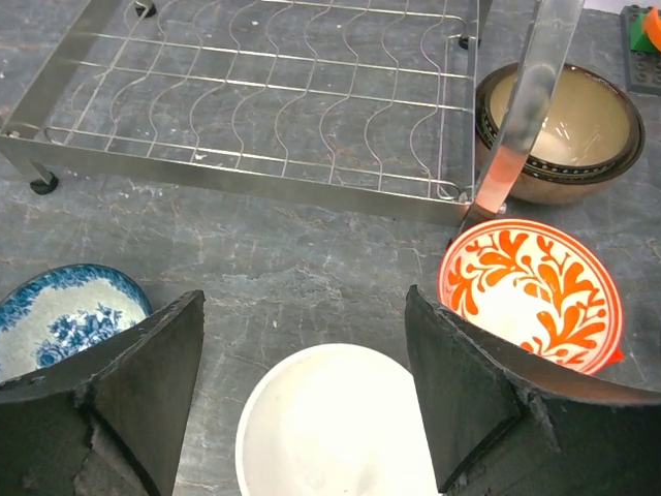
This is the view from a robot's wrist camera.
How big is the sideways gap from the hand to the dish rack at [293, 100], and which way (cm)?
left 1.4 cm

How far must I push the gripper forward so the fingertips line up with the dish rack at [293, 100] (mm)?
around 324 mm

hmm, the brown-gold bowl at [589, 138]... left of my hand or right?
right

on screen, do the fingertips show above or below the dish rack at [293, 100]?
below

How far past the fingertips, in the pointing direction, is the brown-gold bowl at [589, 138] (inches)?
around 8.4 in

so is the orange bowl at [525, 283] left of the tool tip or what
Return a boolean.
false

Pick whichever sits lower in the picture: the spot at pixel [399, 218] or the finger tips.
the finger tips

